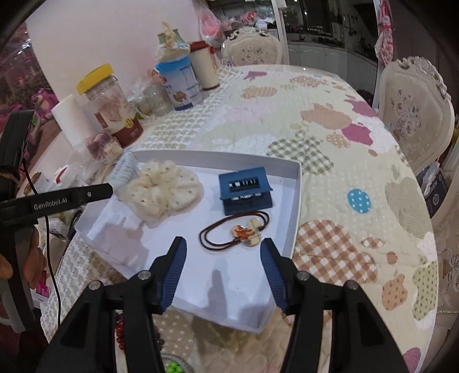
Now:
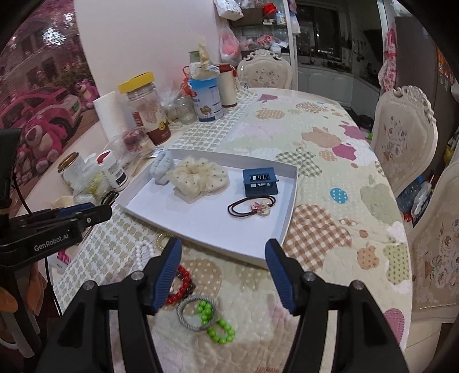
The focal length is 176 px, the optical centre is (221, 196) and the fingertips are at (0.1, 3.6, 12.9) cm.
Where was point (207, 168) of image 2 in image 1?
[172, 176]
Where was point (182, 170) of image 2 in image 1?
[139, 184]
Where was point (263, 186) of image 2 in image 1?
[249, 198]
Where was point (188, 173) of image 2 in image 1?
[148, 186]
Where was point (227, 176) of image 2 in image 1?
[198, 185]
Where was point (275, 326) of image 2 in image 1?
out of view
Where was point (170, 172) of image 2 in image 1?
[125, 188]
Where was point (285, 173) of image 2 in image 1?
[283, 172]
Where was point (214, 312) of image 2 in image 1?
out of view
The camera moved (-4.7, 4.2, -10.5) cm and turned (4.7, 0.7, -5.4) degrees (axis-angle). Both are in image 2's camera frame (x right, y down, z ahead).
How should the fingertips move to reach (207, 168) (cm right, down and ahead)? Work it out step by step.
In image 1: (172, 176)
Lens distortion: small
Corrected for the turn = (172, 176) rotated by (-4.7, -0.7, 5.4) degrees = (171, 186)
Parallax in x = 171 - 207 = -36 px
Pixels from centre = 171 - 221 = -50 px
Depth = (focal length · move right - pixels from centre · move ahead) / parallax = (176 · (-4.7) - (-50) · (-10.5)) / (-36) = (-827.2 - 525) / (-36) = -1352.2 / (-36) = 37.6 cm
Right of the camera = (x - centre x) · depth / focal length = (207 - 221) · 37.6 / 176 = -3.0 cm
Down from the camera = (y - centre y) · depth / focal length = (168 - 196) · 37.6 / 176 = -6.0 cm
Offset = (right, down, depth) - fingertips = (-3.0, -6.0, 37.6) - (0.1, 3.6, 12.9) = (-3.1, -9.6, 24.7) cm
Is that point where the fingertips would close? no
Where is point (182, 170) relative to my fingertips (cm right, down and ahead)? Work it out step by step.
In image 1: (139, 184)
Lens distortion: too large to triangulate
Depth by eye ≈ 35.2 cm
Right of the camera = (x - centre x) · depth / focal length = (182 - 221) · 35.2 / 176 = -7.8 cm
Down from the camera = (y - centre y) · depth / focal length = (170 - 196) · 35.2 / 176 = -5.2 cm
Offset = (right, down, depth) - fingertips = (-7.8, -5.2, 35.2) - (0.1, 3.6, 12.9) = (-7.9, -8.8, 22.3) cm
Is that point where the fingertips would close? no
